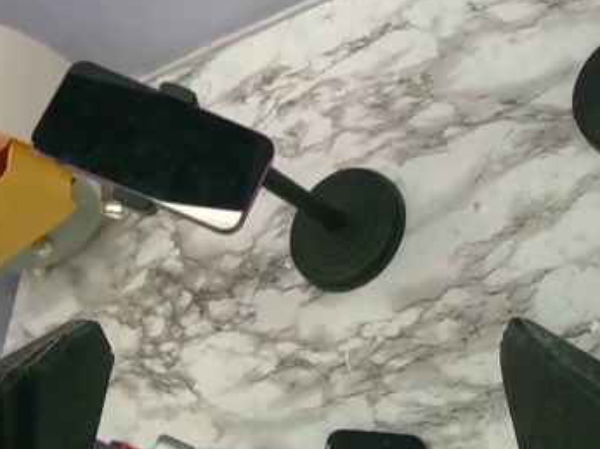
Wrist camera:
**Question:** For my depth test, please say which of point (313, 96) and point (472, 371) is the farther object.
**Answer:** point (313, 96)

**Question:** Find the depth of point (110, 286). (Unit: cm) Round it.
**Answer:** about 78 cm

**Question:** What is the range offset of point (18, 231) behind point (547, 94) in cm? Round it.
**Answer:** about 18 cm

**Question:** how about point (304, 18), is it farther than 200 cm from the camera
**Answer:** no

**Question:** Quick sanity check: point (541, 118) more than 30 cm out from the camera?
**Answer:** yes

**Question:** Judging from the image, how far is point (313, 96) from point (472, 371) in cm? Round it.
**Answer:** about 34 cm

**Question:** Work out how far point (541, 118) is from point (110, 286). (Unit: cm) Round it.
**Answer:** about 50 cm

